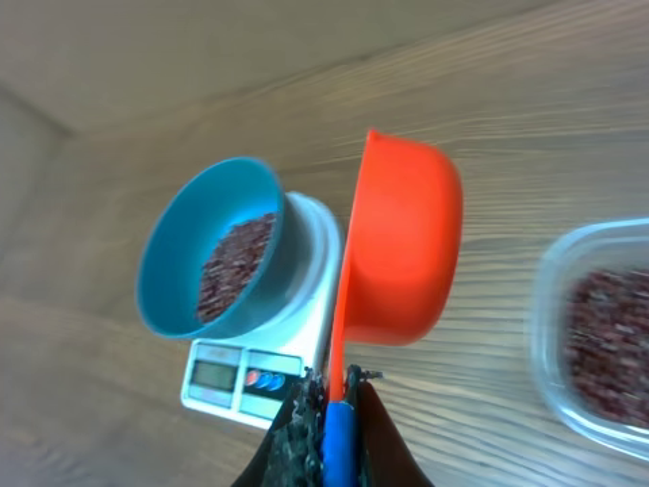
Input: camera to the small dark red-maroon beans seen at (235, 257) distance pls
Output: 425 millimeters
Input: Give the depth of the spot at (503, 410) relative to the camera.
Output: 288 millimeters
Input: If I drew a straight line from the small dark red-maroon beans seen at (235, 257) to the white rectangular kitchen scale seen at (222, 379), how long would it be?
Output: 115 millimeters
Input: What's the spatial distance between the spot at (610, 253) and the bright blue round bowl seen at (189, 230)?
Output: 365 millimeters
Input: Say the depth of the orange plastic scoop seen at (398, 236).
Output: 115 millimeters
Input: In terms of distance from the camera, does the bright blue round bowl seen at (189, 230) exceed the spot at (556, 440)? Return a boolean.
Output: True
